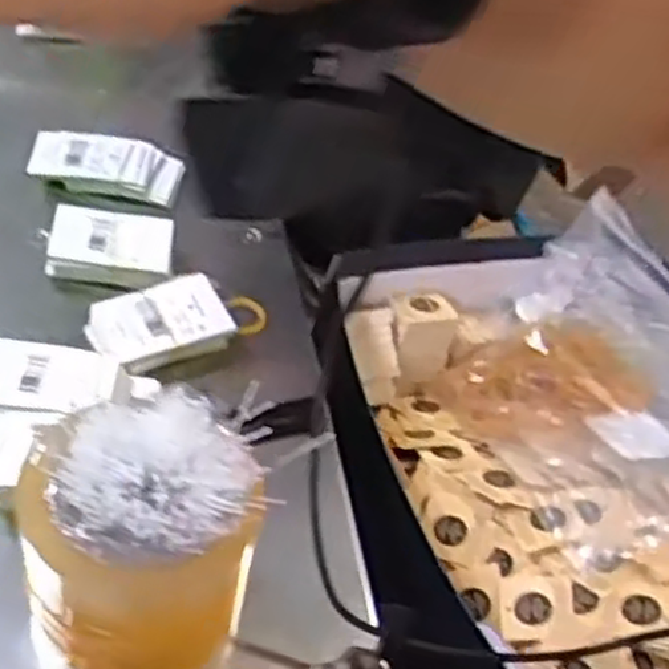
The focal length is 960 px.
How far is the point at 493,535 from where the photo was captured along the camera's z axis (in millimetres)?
670

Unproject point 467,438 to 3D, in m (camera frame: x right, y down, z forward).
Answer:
(0.099, 0.081, 0.748)

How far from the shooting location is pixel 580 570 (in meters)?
0.642

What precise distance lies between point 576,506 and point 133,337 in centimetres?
31.8

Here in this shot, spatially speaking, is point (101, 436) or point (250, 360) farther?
point (250, 360)

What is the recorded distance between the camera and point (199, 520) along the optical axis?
0.378 m

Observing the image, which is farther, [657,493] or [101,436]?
[657,493]

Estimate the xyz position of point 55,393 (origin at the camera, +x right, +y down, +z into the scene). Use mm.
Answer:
(-161, 33, 543)

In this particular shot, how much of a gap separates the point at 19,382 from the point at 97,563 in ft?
0.670

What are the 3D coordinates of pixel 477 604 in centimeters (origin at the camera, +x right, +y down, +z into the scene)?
(9.6, 18.2, 64.8)

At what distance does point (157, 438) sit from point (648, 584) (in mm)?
381

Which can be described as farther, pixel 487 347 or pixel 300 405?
pixel 487 347

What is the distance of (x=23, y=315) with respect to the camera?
0.633 meters

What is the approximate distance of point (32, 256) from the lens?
65.9 cm

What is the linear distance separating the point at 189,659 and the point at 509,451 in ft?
1.143

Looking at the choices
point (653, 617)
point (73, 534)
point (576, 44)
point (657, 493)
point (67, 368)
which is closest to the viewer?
point (576, 44)

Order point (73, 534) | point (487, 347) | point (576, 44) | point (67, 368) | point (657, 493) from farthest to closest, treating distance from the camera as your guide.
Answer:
1. point (487, 347)
2. point (657, 493)
3. point (67, 368)
4. point (73, 534)
5. point (576, 44)

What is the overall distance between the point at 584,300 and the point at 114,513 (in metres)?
0.509

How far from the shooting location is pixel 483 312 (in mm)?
848

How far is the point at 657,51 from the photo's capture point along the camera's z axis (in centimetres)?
31.6

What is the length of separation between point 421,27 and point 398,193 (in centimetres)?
49.4

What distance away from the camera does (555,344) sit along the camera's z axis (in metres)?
0.780

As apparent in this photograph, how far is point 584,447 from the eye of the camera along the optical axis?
2.370 feet
